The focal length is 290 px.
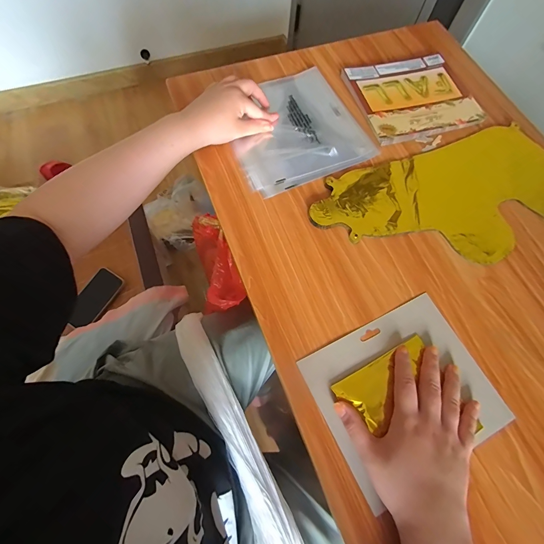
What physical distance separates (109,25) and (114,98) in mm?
337

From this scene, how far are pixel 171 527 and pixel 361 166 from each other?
0.485 metres

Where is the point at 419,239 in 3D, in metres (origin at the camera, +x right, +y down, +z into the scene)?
(0.204, -0.044, 0.405)

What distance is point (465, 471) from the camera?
0.920 feet

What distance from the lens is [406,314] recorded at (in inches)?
14.54

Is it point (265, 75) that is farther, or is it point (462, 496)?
point (265, 75)

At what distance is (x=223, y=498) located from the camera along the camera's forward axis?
0.416 metres

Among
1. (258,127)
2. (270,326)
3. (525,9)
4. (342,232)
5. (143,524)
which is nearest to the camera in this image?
(143,524)

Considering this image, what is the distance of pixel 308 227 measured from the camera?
40.7 centimetres

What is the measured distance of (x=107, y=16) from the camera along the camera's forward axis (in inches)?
56.67

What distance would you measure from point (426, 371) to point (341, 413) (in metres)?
0.108

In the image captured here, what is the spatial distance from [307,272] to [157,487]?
28.0 centimetres

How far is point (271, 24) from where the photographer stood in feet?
5.085

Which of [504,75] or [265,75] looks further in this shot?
[504,75]

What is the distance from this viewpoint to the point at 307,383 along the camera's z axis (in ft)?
1.098

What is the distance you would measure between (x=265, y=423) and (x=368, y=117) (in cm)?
89.8

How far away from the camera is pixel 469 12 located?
69.8 centimetres

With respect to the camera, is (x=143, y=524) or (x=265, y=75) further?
(x=265, y=75)

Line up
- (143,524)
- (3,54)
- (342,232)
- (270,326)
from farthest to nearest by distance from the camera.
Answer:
(3,54) → (342,232) → (270,326) → (143,524)

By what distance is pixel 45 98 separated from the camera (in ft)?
4.711

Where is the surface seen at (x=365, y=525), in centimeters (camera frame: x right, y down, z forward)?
(9.2, 24.9, 28.8)

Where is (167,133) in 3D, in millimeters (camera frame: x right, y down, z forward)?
(-139, -184, 391)

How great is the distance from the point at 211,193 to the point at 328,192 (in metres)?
0.170
